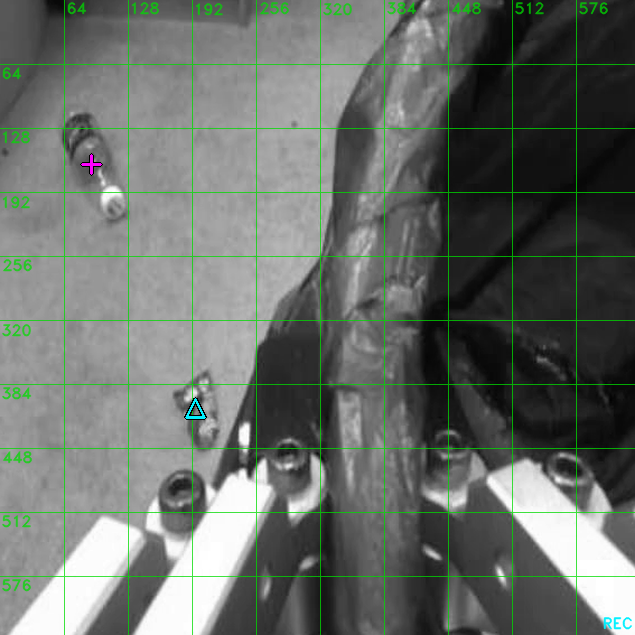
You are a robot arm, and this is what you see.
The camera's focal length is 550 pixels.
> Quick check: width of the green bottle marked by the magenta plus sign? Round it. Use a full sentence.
Side to side, the width of the green bottle marked by the magenta plus sign is about 6 centimetres.
